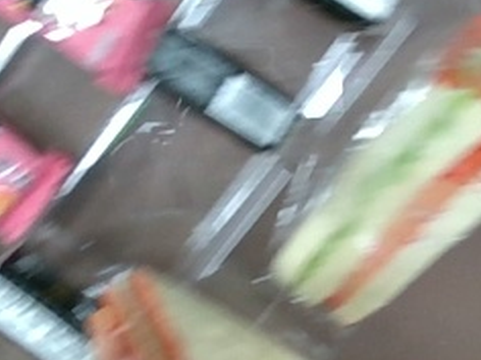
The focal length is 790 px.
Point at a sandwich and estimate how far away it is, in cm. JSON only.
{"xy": [463, 139], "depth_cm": 26.1}
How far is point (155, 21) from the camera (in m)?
0.443
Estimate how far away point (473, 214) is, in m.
0.280
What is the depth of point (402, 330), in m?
0.536
